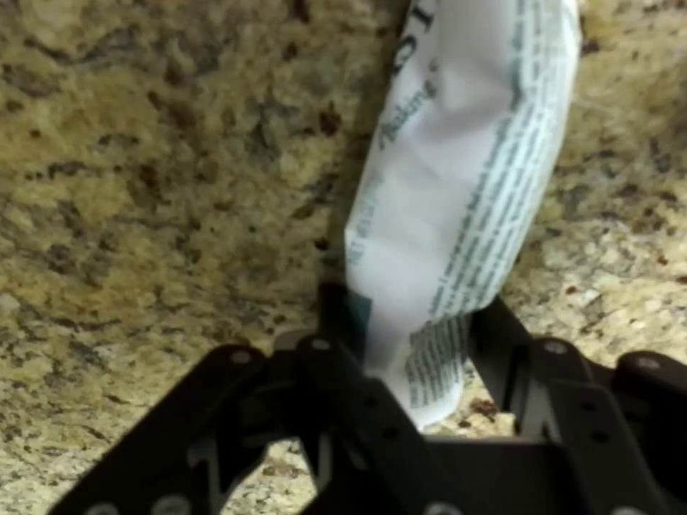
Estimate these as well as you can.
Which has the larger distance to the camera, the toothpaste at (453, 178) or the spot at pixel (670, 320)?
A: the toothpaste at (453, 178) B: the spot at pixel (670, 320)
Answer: B
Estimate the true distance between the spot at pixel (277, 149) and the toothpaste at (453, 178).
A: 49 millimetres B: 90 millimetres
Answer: A
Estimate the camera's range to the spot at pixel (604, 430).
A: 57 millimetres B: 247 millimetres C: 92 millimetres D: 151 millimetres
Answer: C
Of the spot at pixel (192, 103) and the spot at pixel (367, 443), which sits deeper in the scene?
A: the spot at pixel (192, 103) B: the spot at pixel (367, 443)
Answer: A
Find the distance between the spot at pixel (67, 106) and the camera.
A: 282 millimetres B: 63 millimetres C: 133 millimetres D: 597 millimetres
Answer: C
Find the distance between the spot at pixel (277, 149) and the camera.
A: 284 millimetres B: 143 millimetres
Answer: B
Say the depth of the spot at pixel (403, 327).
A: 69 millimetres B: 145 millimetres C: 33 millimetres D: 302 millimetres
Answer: B
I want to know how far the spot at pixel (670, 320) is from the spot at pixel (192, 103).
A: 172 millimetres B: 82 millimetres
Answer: A
